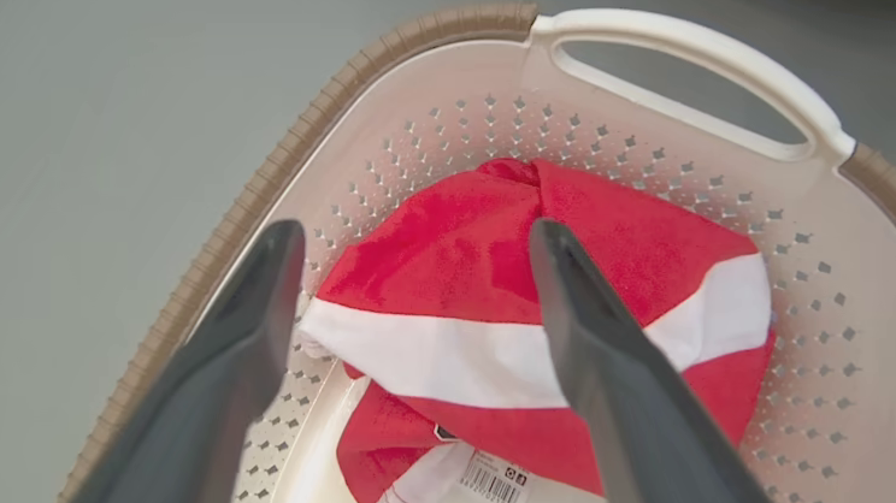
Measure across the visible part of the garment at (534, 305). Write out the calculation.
Actual span ≈ 14.9 cm
Edges: (494, 160), (587, 490)
Span in the image = √((587 − 494)² + (490 − 160)²) = 343 px
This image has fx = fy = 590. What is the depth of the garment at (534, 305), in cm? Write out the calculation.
Depth = focal length × actual span ÷ span in the image = 590 × 14.9 ÷ 343 = 25.6 cm
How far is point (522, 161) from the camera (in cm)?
28.5
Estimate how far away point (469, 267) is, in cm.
26.1
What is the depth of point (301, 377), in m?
0.29
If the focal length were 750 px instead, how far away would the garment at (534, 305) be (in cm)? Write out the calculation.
Depth = focal length × actual span ÷ span in the image = 750 × 14.9 ÷ 343 = 32.6 cm
